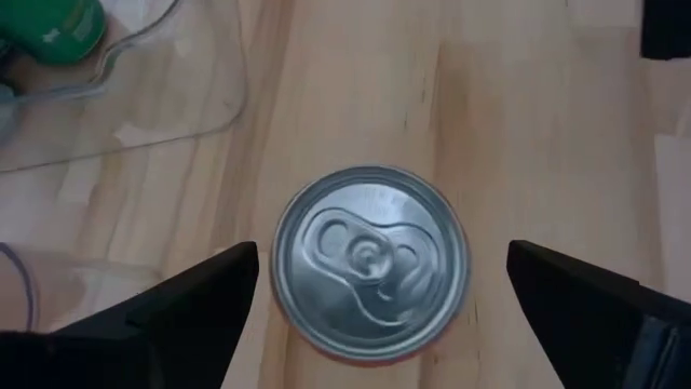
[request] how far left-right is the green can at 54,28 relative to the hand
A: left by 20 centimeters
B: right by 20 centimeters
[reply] A
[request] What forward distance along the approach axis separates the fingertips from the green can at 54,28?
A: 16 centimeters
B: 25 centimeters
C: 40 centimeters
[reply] A
